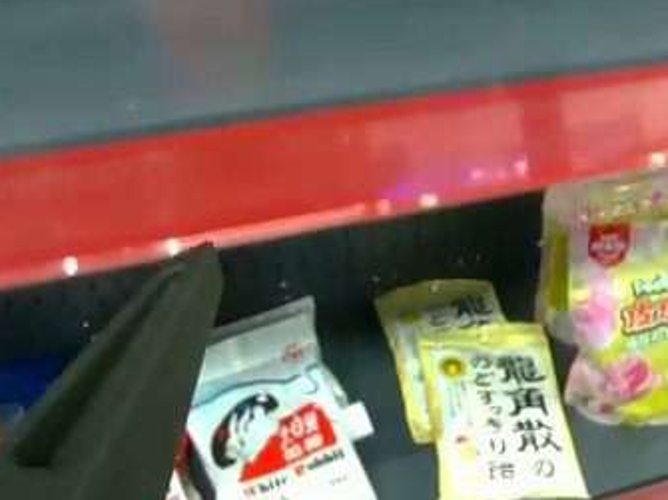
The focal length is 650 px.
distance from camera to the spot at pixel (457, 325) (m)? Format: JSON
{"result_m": 0.669}
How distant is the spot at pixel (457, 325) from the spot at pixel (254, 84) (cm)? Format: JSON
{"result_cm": 46.6}
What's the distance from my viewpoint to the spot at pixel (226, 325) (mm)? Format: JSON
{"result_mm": 665}
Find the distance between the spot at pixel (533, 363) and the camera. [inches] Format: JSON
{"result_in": 24.4}
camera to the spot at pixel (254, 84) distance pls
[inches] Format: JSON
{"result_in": 9.9}
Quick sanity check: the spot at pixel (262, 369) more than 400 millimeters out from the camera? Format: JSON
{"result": true}
